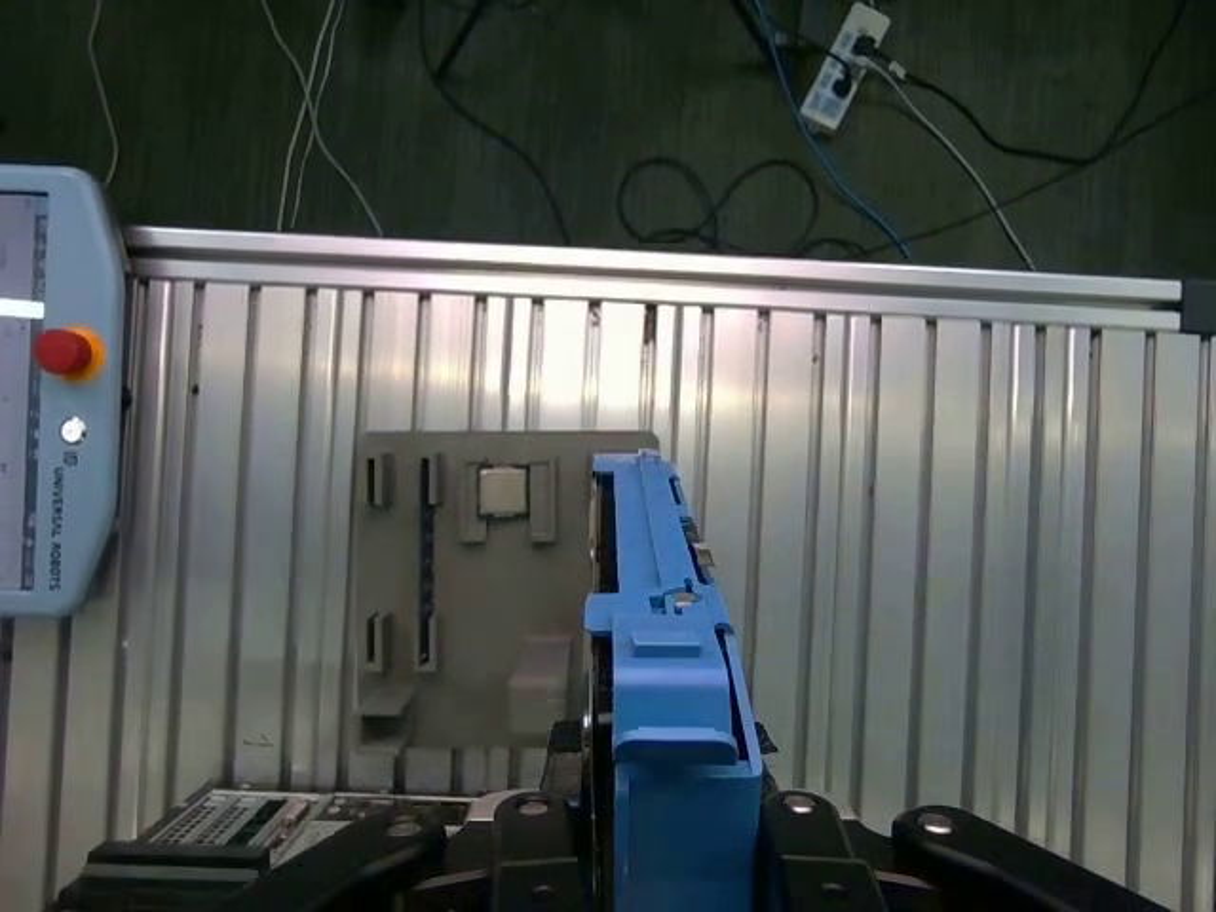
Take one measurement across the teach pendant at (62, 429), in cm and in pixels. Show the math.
True size ≈ 29.4 cm
Edge pixels: (62, 168), (62, 614)
Size in the image = 614 - 168 = 446 px
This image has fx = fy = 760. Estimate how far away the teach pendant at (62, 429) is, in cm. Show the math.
Depth = focal length · true size / size in the image = 760 · 29.4 / 446 = 50.1 cm
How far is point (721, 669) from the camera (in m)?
0.115
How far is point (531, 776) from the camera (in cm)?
52.4
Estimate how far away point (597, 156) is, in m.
1.391
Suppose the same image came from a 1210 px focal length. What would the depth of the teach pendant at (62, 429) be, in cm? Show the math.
Depth = focal length · true size / size in the image = 1210 · 29.4 / 446 = 79.8 cm
